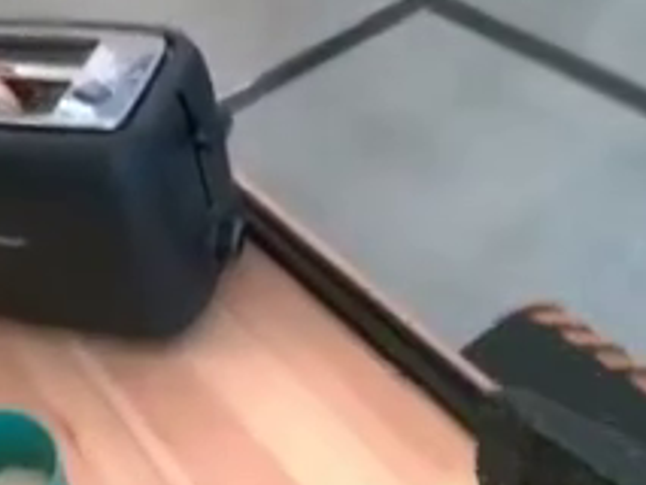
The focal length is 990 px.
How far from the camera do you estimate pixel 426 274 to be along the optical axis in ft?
6.14

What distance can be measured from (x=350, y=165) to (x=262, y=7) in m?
0.69

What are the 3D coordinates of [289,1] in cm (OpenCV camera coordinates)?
(-9.7, -62.0, 260.1)

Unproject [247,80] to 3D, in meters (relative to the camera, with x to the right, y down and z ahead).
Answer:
(-0.187, -0.384, 2.367)

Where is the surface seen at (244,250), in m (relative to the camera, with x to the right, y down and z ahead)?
(-0.060, 0.006, 0.730)

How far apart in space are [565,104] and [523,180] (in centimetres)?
25.7

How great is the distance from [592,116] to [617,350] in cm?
63.0

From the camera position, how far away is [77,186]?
565 millimetres

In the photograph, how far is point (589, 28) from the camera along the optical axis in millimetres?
2391

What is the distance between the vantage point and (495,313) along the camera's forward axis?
5.891 feet

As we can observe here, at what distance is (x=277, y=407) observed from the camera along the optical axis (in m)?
0.63

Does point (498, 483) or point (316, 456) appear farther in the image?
point (316, 456)

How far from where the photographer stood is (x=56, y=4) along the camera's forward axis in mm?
2714

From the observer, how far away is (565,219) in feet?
6.40

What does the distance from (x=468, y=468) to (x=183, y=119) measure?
0.866ft

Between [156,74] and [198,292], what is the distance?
152 mm

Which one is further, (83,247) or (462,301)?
(462,301)

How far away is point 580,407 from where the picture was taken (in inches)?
63.73

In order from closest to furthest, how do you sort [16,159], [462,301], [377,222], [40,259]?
[16,159] < [40,259] < [462,301] < [377,222]

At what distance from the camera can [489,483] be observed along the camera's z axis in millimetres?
109

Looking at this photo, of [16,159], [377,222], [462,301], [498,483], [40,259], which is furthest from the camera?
[377,222]

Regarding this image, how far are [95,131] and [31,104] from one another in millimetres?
53

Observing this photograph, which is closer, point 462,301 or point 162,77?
point 162,77
